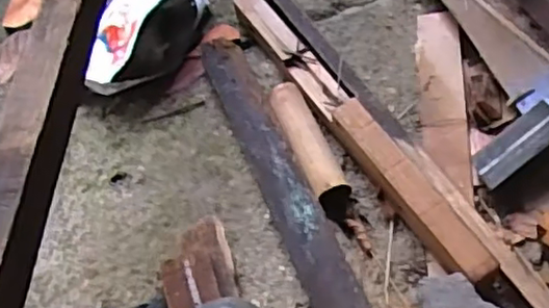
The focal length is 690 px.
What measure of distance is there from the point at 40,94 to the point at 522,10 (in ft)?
1.977

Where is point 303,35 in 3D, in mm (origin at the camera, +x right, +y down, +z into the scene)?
(42, -171, 998)

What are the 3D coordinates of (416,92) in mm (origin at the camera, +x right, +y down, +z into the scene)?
(199, -87, 961)

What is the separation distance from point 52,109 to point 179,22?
485 millimetres

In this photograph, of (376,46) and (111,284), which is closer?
(111,284)

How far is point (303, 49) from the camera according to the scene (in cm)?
98.1

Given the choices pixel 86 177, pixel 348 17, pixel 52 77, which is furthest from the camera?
pixel 348 17

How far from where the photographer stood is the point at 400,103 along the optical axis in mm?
972

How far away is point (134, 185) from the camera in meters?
0.958

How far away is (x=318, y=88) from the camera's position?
3.140 feet

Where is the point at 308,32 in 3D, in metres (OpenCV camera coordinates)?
(0.049, -0.176, 1.002)

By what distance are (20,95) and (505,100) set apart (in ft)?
1.933

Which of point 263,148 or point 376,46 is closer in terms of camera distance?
point 263,148

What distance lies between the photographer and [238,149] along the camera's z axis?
958 mm

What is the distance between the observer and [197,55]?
3.437 feet

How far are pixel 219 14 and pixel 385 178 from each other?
44.3cm

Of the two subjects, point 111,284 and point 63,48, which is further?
point 111,284

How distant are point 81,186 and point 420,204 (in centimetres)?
46.7

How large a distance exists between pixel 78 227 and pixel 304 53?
390mm

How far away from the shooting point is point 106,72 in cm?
103.9

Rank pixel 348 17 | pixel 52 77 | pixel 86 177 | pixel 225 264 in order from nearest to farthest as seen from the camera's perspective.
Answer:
pixel 52 77
pixel 225 264
pixel 86 177
pixel 348 17

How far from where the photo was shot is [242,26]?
3.494 ft

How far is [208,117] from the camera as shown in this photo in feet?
3.329
